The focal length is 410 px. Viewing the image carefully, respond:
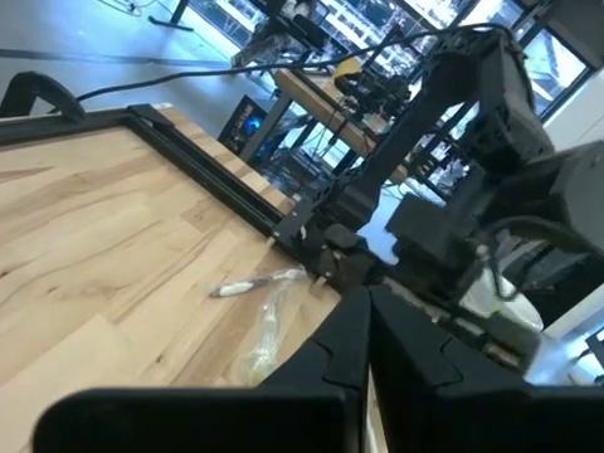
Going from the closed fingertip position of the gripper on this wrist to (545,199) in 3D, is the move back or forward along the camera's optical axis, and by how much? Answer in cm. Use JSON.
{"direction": "forward", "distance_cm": 16.0}

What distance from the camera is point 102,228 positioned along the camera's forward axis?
0.494 metres

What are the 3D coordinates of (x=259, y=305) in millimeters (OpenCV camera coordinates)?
(-56, 106, 554)

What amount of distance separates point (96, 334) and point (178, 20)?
4910 mm

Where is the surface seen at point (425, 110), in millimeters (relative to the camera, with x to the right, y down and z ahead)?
(176, -165, 567)

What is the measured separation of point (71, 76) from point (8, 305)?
8.556ft

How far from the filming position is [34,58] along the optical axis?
7.907 ft

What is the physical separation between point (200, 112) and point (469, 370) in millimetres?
3283

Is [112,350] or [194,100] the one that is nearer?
[112,350]

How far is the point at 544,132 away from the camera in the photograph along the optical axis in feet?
1.159

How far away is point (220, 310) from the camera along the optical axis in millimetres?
505

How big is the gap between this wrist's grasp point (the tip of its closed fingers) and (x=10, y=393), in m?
0.327

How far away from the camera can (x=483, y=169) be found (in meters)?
0.347

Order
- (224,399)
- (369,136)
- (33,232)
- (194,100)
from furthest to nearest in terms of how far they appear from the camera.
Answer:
(194,100)
(369,136)
(33,232)
(224,399)

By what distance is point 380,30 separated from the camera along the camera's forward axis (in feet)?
12.575

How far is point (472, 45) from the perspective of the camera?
1.602 ft

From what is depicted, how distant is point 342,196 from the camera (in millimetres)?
625

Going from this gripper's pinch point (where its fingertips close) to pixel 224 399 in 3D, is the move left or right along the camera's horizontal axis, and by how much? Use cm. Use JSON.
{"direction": "left", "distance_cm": 2.5}

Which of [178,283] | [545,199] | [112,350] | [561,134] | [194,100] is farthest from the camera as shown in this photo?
[561,134]

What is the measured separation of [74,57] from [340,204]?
2784 millimetres

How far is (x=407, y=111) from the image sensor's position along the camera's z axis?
0.581 m

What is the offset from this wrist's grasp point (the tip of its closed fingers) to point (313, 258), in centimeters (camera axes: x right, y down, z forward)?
(0.3, 3.4, 58.1)

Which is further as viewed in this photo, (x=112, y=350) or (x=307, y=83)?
(x=307, y=83)

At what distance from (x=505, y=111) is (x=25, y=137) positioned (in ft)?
1.790

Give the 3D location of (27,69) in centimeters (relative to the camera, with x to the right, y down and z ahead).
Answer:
(-145.9, -83.5, 227.9)

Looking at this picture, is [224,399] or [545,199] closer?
[224,399]

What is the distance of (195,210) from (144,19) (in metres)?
4.284
